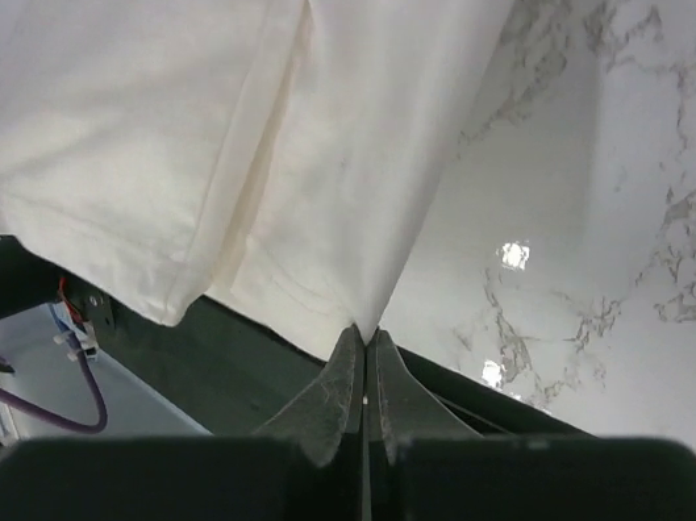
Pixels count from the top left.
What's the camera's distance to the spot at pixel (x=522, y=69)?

16.0 centimeters

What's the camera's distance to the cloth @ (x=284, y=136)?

20.0 centimeters

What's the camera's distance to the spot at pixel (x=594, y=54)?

14.6 centimeters

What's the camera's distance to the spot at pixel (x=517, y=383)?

20.1 centimeters

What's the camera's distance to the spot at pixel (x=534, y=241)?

17.7 centimeters

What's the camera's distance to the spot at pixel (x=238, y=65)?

20.2 centimeters

